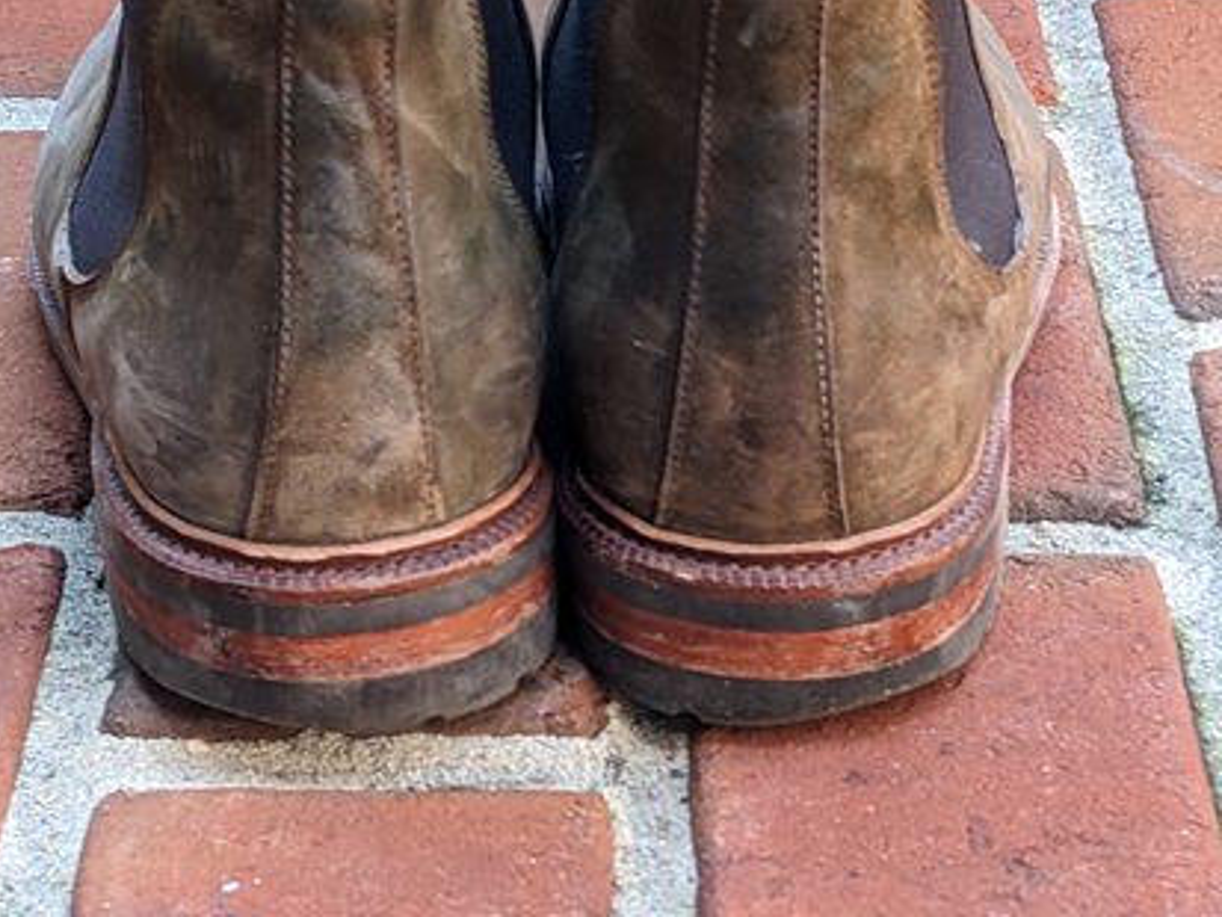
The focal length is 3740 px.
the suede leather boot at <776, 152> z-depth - 64.2 centimetres
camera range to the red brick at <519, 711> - 69.4 centimetres
